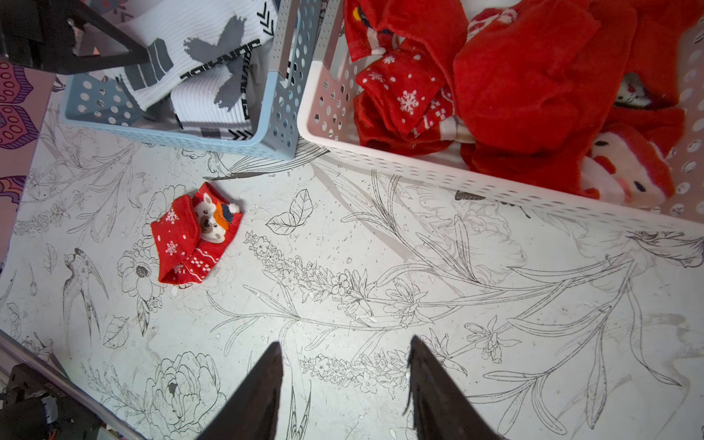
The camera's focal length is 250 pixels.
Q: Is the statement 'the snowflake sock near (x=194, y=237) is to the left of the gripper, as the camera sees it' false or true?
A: true
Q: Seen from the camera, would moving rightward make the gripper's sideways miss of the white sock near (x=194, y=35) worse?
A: yes
